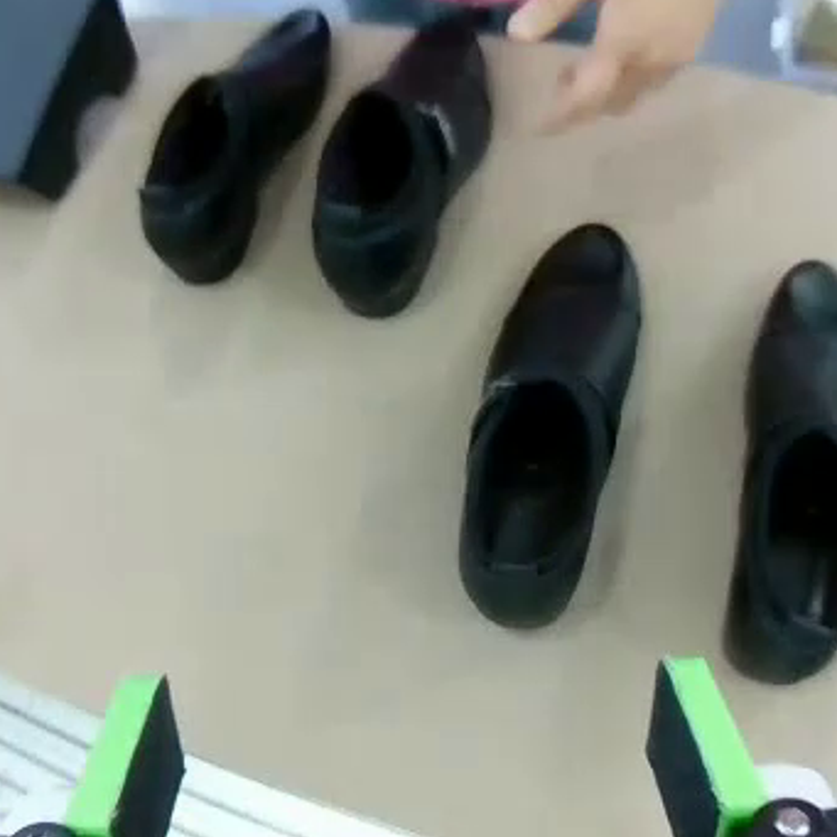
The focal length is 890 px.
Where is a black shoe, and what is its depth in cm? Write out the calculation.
Location: (543, 433)
Opposite edges: (483, 407), (613, 441)
Apparent size = sqrt((613 - 483)^2 + (441 - 407)^2) = 134 px
True size ≈ 7.5 cm
Depth = focal length * true size / apparent size = 890 * 7.5 / 134 = 49.8 cm
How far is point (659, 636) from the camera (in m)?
0.504
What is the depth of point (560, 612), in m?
0.491
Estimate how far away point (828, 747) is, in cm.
45.9
